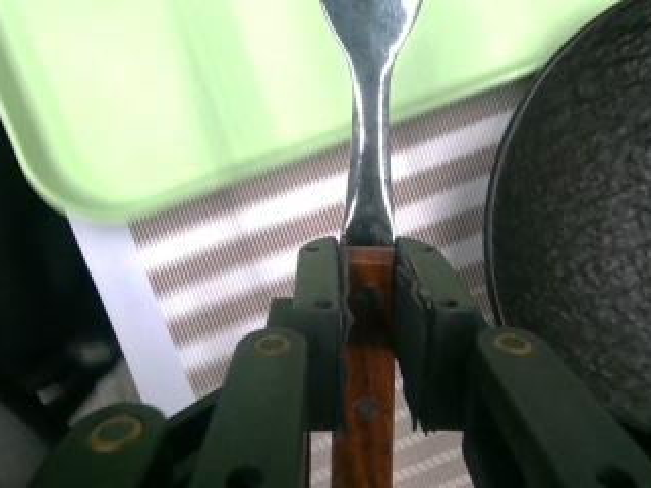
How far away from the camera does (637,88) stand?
180mm

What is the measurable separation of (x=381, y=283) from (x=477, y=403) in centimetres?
2.9

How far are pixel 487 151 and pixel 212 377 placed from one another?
6.06 inches

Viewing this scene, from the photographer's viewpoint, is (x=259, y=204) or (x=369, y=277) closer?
(x=369, y=277)

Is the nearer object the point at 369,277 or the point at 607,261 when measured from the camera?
the point at 369,277

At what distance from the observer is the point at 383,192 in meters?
0.089

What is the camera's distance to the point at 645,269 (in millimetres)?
188

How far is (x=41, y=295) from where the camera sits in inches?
7.25

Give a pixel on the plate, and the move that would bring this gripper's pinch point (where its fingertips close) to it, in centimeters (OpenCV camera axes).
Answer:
[647,204], offset (12.8, -2.3, 7.4)

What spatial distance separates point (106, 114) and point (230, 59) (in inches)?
2.19

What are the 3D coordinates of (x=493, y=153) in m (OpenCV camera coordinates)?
(0.073, -0.040, 0.193)

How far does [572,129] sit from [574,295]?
69mm

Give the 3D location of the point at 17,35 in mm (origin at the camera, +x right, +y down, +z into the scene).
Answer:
(-124, -84, 176)

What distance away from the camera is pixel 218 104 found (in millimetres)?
183

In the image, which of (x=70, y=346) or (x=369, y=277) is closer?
(x=369, y=277)

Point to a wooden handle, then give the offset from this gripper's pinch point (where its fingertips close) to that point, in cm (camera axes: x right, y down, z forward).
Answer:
(365, 344), offset (-0.1, 1.4, -2.4)

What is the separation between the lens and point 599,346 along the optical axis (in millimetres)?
184

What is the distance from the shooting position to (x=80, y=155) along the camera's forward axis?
7.10 inches

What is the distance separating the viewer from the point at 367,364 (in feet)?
0.294
